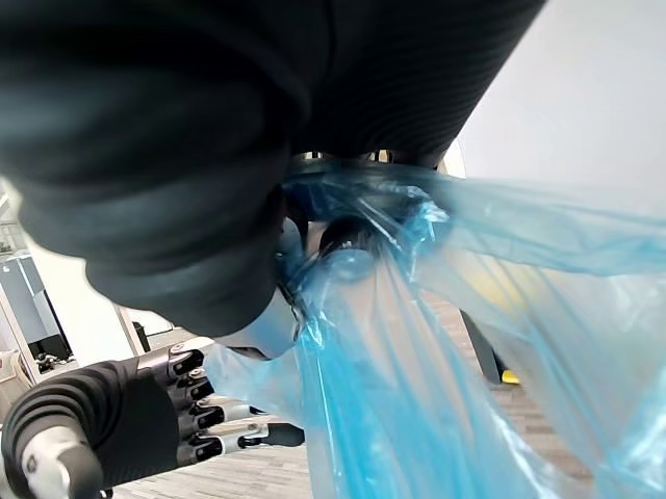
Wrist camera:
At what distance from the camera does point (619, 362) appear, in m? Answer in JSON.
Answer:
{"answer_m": 0.13}
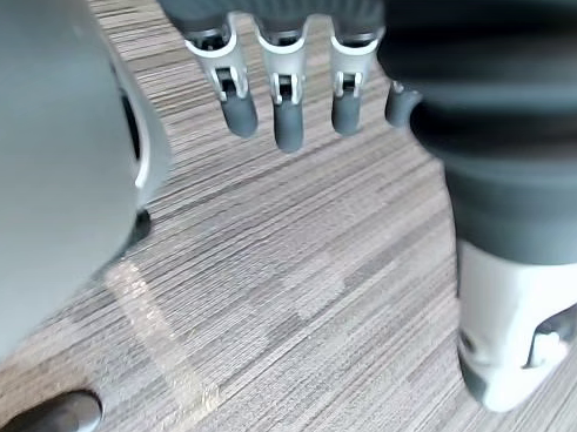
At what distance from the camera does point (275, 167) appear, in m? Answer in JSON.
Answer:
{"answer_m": 0.66}
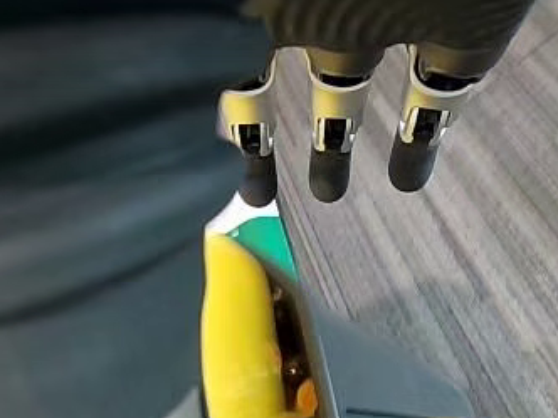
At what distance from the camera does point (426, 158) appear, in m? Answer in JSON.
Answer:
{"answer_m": 0.15}
